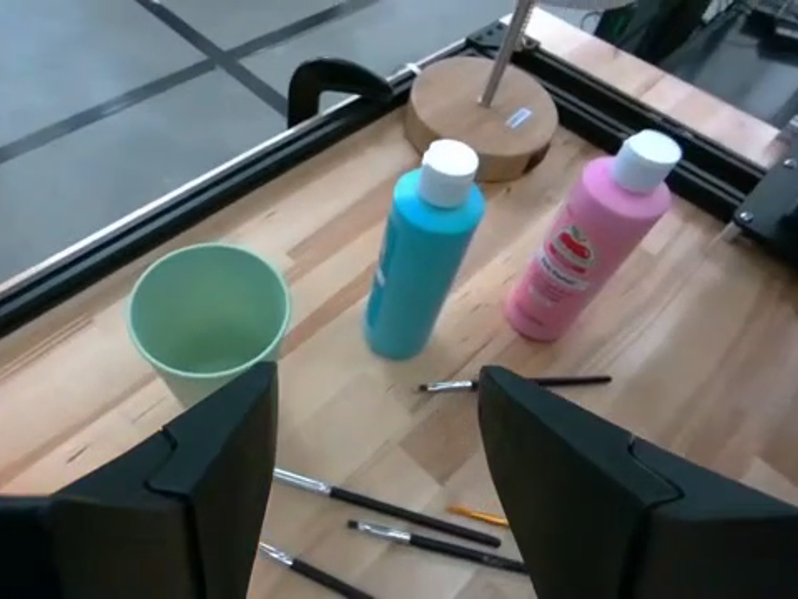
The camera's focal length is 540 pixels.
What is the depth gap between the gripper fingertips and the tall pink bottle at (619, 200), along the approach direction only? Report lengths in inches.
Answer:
Roughly 7.9 inches.
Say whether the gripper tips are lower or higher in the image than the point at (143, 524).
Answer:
Higher.
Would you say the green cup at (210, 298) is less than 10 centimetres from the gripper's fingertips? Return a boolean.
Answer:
False
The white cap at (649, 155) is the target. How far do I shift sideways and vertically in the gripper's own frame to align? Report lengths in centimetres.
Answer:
Right 15.6 centimetres / up 3.3 centimetres.
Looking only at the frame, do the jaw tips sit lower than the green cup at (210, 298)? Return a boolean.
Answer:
True.
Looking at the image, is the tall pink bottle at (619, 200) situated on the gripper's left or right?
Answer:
Right.
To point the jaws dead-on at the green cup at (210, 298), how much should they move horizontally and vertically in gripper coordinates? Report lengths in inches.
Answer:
Left 3.2 inches / down 2.0 inches.
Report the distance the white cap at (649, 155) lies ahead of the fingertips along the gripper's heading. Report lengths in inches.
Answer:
Roughly 7.6 inches.
